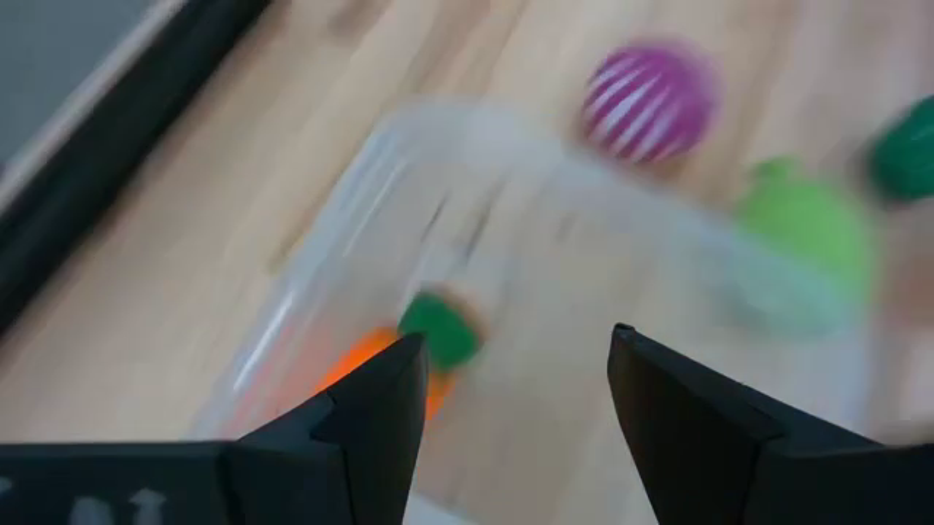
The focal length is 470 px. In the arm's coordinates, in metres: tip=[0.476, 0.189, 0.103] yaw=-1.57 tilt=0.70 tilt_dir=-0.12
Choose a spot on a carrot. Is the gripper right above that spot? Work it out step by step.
Carrot: at (444, 328)
Where the gripper would land: (474, 388)
Gap right in the picture: about -0.014 m
Gap up in the picture: about 0.016 m
Picture right, in the arm's axes = (cos(yaw), sin(yaw)) = (cos(-1.57), sin(-1.57)) = (0.001, -1.000)
Picture up, in the arm's axes = (-sin(yaw), cos(yaw)) = (1.000, 0.001)
Move = gap right * picture right + gap up * picture up = -0.014 * (0.001, -1.000) + 0.016 * (1.000, 0.001) = (0.016, 0.014) m
Goal = tip + move = (0.476, 0.189) + (0.016, 0.014) = (0.492, 0.203) m
Distance to move = sqrt(0.016^2 + 0.014^2) = 0.021 m
Lined up (within 0.02 m)? 0.021 >= 0.02, so no
